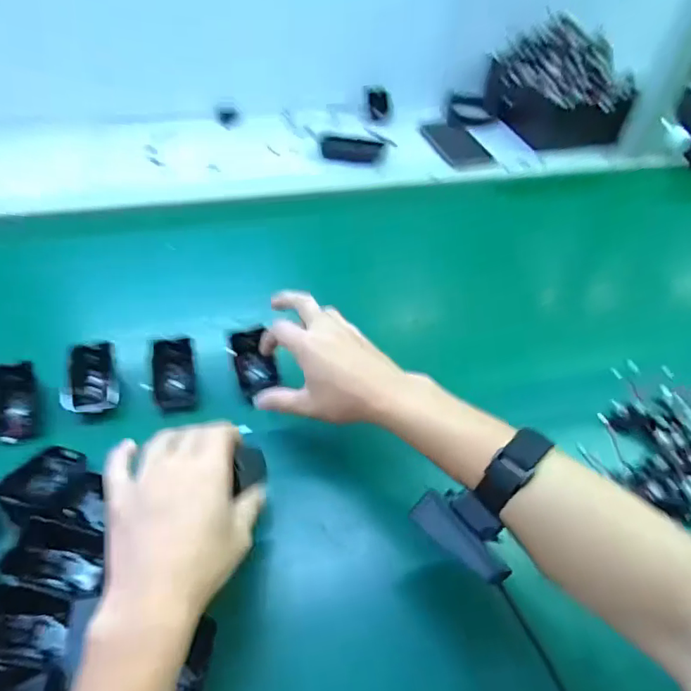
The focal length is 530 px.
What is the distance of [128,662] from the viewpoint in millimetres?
266

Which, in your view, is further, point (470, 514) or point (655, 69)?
point (655, 69)

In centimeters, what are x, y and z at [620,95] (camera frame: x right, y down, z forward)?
(45.2, -41.1, 86.4)

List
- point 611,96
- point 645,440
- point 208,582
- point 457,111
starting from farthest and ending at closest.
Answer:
point 457,111 > point 611,96 > point 645,440 > point 208,582

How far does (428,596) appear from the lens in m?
0.44

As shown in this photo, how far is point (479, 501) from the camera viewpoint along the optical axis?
1.138 feet

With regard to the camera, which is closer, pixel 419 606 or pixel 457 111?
pixel 419 606

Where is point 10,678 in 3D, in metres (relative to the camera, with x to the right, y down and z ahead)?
(-0.221, 0.220, 0.348)

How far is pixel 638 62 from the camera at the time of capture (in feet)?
2.98

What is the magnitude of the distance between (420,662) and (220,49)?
3.454 feet

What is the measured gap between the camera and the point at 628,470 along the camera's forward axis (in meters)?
0.46

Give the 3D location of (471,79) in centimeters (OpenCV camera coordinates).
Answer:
(24.6, -52.1, 103.3)

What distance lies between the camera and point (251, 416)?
0.52 m

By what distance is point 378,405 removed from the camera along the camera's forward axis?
392 millimetres

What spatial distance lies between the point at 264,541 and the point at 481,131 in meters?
0.83

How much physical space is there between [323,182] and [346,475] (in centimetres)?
55.6

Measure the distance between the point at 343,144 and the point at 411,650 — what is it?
0.74 m

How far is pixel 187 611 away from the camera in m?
0.29

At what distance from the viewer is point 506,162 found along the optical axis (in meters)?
0.88

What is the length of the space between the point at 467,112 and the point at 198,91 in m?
0.51

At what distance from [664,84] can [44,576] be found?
1.11 metres

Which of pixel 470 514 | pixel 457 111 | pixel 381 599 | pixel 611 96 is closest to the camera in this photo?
pixel 470 514

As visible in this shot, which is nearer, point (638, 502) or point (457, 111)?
point (638, 502)
